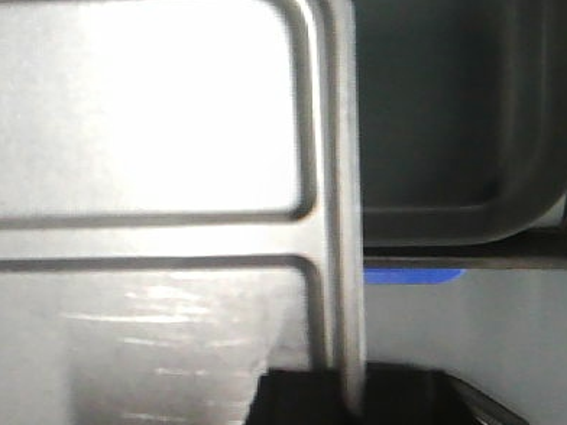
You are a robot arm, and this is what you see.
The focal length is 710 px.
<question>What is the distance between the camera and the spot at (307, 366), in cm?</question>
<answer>12.7 centimeters</answer>
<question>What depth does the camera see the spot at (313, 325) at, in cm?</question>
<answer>12.5 centimeters</answer>
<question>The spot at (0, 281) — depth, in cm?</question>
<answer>13.5 centimeters</answer>
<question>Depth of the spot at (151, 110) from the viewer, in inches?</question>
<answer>4.9 inches</answer>
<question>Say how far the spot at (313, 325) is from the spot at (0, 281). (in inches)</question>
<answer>2.3 inches</answer>
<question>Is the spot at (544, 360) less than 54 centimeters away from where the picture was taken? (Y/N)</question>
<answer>N</answer>
